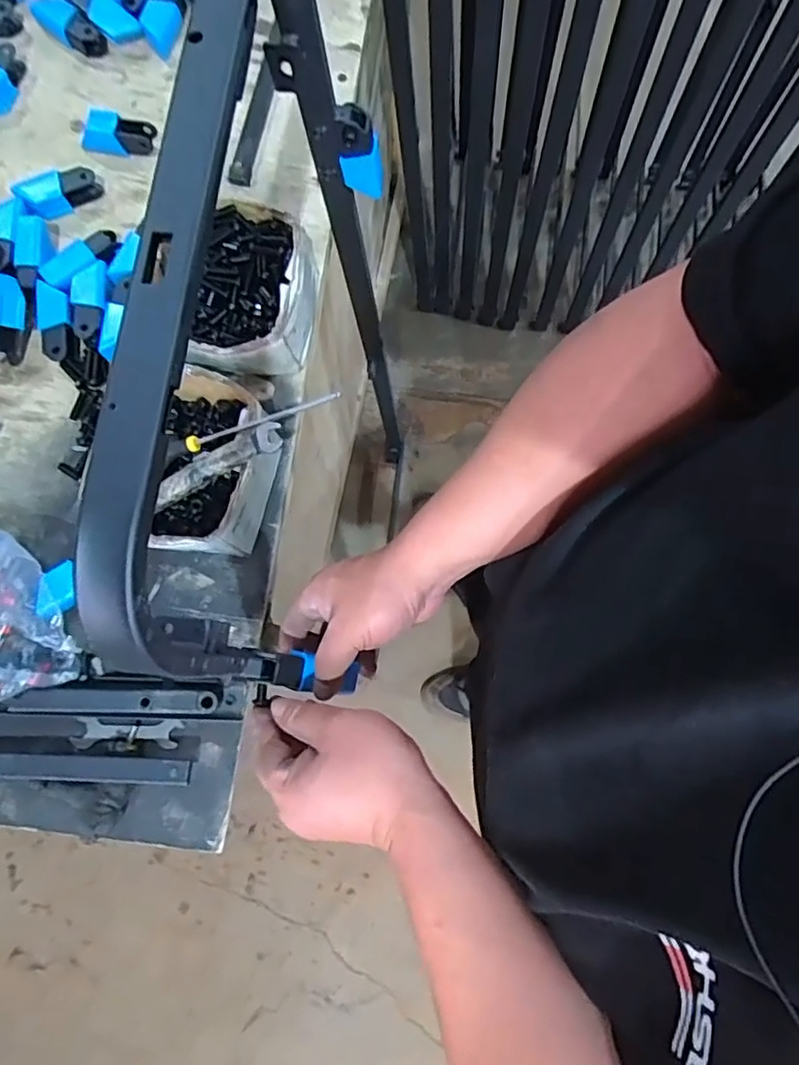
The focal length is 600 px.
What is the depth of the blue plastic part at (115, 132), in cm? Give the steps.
Edges: (82, 127), (155, 140)
Real size across the line of sight ≈ 8.6 cm
Size in pixels = √((155 - 82)² + (140 - 127)²) = 74 px
Distance = focal length × real size / size in pixels = 600 × 8.6 / 74 = 69.7 cm
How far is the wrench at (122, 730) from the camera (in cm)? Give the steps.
Edges: (71, 739), (176, 740)
Real size across the line of sight ≈ 9.7 cm
Size in pixels = √((176 - 71)² + (740 - 739)²) = 105 px
Distance = focal length × real size / size in pixels = 600 × 9.7 / 105 = 55.4 cm
